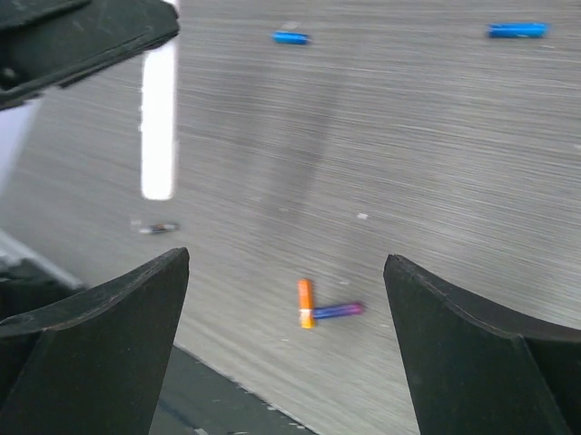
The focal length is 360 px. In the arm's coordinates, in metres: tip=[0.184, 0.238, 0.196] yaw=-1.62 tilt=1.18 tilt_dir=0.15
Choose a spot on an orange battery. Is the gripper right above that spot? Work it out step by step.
Orange battery: at (305, 285)
Where the gripper would land: (381, 286)
Error right in the picture ≈ -0.065 m
Error up in the picture ≈ 0.002 m
Picture right, in the arm's axes = (cos(yaw), sin(yaw)) = (cos(-1.62), sin(-1.62)) = (-0.049, -0.999)
Picture up, in the arm's axes = (-sin(yaw), cos(yaw)) = (0.999, -0.049)
Move = error right × picture right + error up × picture up = -0.065 × (-0.049, -0.999) + 0.002 × (0.999, -0.049) = (0.005, 0.065) m
New position = tip + move = (0.184, 0.238) + (0.005, 0.065) = (0.189, 0.303) m
Length of the move = √(0.005² + 0.065²) = 0.065 m
Lined up (within 0.02 m)? 0.065 ≥ 0.02, so no
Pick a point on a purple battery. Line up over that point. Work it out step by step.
Purple battery: at (354, 308)
Where the gripper would land: (381, 286)
Error right in the picture ≈ -0.021 m
Error up in the picture ≈ -0.018 m
Picture right, in the arm's axes = (cos(yaw), sin(yaw)) = (cos(-1.62), sin(-1.62)) = (-0.049, -0.999)
Picture up, in the arm's axes = (-sin(yaw), cos(yaw)) = (0.999, -0.049)
Move = error right × picture right + error up × picture up = -0.021 × (-0.049, -0.999) + (-0.018) × (0.999, -0.049) = (-0.017, 0.022) m
New position = tip + move = (0.184, 0.238) + (-0.017, 0.022) = (0.167, 0.260) m
Length of the move = √((-0.017)² + 0.022²) = 0.028 m
Lined up before moving (within 0.02 m)? 0.028 ≥ 0.02, so no
